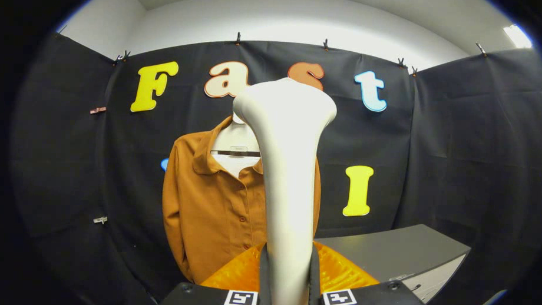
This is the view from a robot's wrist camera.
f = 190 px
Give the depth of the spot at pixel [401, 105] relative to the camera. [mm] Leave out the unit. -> 896
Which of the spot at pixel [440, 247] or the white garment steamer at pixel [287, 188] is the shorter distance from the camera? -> white garment steamer at pixel [287, 188]
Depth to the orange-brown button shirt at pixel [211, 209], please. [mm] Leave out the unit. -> 460
